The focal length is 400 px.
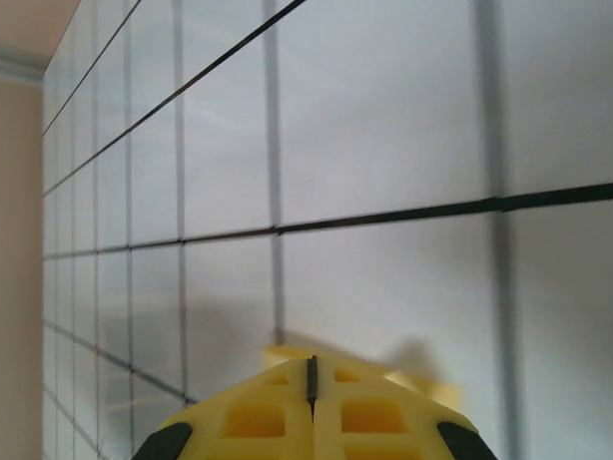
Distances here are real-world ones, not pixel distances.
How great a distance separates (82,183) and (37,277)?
309 mm

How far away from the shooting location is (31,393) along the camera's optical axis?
0.628 m

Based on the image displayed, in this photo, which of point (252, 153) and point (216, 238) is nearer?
point (252, 153)

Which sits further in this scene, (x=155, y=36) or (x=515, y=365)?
(x=155, y=36)

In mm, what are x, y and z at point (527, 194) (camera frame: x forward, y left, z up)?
(104, -59, 10)

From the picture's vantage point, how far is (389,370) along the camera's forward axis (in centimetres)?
13.5

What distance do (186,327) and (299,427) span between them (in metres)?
0.204

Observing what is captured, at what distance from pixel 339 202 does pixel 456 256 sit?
0.169 ft

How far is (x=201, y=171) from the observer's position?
23.7 centimetres

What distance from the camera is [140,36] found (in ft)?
1.040

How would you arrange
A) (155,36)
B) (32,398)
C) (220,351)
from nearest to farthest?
(220,351), (155,36), (32,398)

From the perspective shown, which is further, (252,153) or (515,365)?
(252,153)

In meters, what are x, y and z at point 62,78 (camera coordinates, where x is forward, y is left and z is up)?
(0.534, 0.333, 0.207)

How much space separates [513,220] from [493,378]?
0.045 metres

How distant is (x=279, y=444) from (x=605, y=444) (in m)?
0.083

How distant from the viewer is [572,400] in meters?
0.096

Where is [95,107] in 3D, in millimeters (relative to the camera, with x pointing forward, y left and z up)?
(412, 222, 129)

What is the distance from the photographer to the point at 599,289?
0.303 feet

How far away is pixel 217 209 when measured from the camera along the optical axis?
22.3cm

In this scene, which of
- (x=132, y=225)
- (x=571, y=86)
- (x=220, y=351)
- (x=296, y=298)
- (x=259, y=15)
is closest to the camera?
(x=571, y=86)

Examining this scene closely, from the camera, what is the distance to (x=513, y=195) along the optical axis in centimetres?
10.7

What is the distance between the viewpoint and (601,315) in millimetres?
92

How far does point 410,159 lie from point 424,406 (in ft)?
0.278
